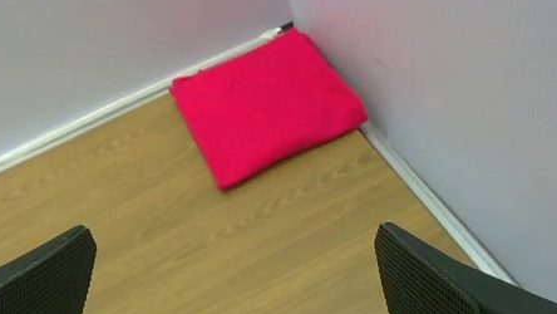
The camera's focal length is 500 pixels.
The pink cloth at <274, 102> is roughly 214 mm across.
